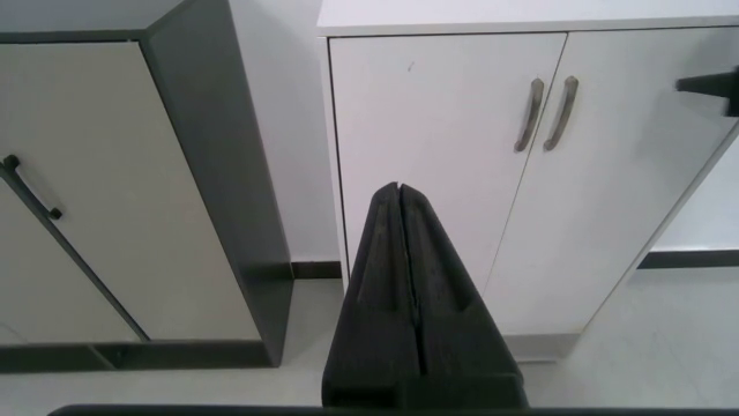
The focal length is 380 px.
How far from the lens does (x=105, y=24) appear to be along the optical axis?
419 mm

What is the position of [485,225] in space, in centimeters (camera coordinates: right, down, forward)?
(19.4, 2.2, 62.2)

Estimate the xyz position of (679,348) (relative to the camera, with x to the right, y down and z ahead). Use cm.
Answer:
(82.1, 35.5, 98.9)

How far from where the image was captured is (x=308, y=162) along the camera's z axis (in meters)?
0.890

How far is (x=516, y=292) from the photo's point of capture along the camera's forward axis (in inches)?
29.78

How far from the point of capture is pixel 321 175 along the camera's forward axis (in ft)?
3.001

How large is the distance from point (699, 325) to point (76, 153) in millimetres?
1447

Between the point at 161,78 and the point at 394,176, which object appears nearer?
the point at 161,78

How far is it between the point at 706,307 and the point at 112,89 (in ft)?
4.777

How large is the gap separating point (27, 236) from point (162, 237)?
8.79 inches

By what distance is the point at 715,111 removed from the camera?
1.576 ft

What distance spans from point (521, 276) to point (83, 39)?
74.0cm

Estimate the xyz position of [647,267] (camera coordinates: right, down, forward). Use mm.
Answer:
(850, 166, 1143)

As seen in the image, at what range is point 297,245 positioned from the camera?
1.089 metres

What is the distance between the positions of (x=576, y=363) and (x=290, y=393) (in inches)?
28.90

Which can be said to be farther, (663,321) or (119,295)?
(663,321)

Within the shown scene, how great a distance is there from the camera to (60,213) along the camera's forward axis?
0.589 meters

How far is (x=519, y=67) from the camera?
0.441 metres

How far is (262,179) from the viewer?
0.854 metres

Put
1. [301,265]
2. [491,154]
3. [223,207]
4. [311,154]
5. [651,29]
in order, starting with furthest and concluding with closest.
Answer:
[301,265] → [311,154] → [223,207] → [491,154] → [651,29]

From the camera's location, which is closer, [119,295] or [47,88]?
[47,88]

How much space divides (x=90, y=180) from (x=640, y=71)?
2.408ft

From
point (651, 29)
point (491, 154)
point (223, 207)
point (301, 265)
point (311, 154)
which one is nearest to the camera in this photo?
point (651, 29)
